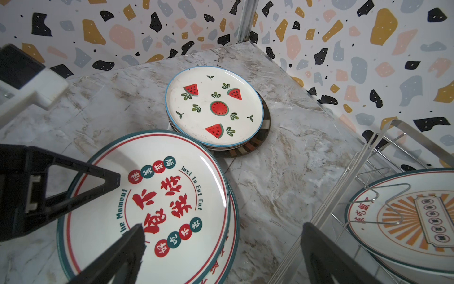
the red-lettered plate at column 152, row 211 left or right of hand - left
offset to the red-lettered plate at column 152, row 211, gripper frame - 101 mm to the left, then 92 mm down, then 93 mm forward
